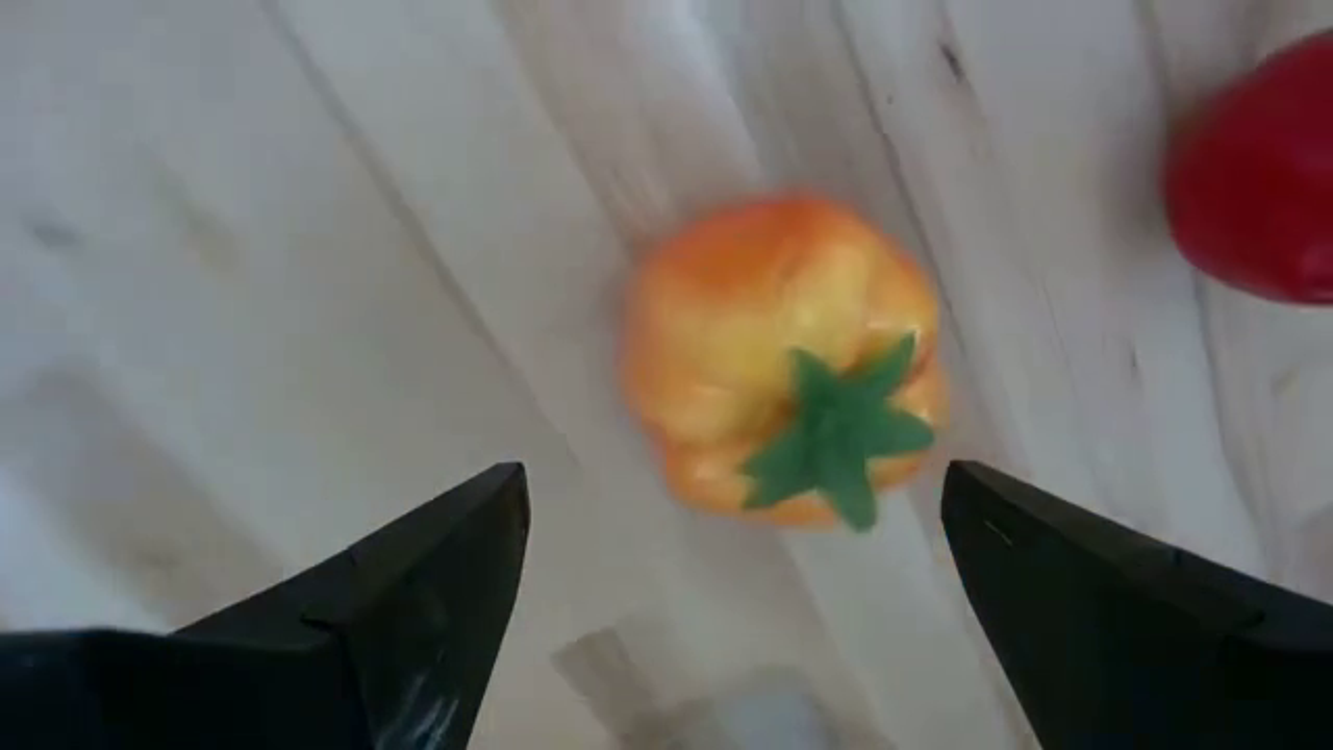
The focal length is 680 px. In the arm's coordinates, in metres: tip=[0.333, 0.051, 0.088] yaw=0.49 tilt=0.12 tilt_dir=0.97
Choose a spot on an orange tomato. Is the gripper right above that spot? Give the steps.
Orange tomato: pixel (784, 373)
Spot straight below the gripper: (706, 422)
Gap right in the picture ≈ 0.015 m
Gap up in the picture ≈ 0.011 m
Picture right, in the arm's axes = (cos(yaw), sin(yaw)) = (cos(0.49), sin(0.49)) = (0.882, 0.471)
Picture up, in the arm's axes = (-sin(yaw), cos(yaw)) = (-0.471, 0.882)
Move = gap right × picture right + gap up × picture up = 0.015 × (0.882, 0.471) + 0.011 × (-0.471, 0.882) = (0.008, 0.017) m
New position = tip + move = (0.333, 0.051) + (0.008, 0.017) = (0.341, 0.068) m
Length of the move = √(0.008² + 0.017²) = 0.019 m
Lined up (within 0.02 m)? 0.019 < 0.02, so yes
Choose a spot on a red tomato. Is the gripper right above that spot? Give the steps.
Red tomato: pixel (1252, 153)
Spot straight below the gripper: (706, 422)
Gap right in the picture ≈ 0.137 m
Gap up in the picture ≈ 0.056 m
Picture right, in the arm's axes = (cos(yaw), sin(yaw)) = (cos(0.49), sin(0.49)) = (0.882, 0.471)
Picture up, in the arm's axes = (-sin(yaw), cos(yaw)) = (-0.471, 0.882)
Move = gap right × picture right + gap up × picture up = 0.137 × (0.882, 0.471) + 0.056 × (-0.471, 0.882) = (0.094, 0.114) m
New position = tip + move = (0.333, 0.051) + (0.094, 0.114) = (0.427, 0.165) m
Length of the move = √(0.094² + 0.114²) = 0.148 m
Lined up (within 0.02 m)? 0.148 ≥ 0.02, so no
